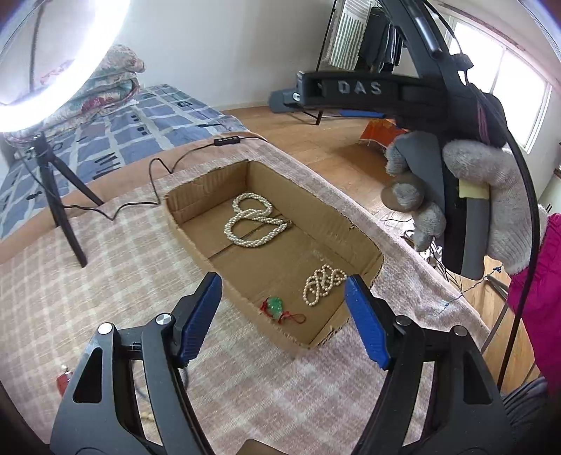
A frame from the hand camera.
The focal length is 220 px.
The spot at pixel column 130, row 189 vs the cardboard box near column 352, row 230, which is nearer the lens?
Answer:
The cardboard box near column 352, row 230
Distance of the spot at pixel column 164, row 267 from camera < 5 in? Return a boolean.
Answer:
False
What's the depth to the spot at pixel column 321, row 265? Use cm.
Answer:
29.4 cm
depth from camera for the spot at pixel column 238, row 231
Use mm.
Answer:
313 mm
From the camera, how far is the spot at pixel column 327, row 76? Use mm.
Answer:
86 mm
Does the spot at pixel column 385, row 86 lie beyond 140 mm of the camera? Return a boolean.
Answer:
False
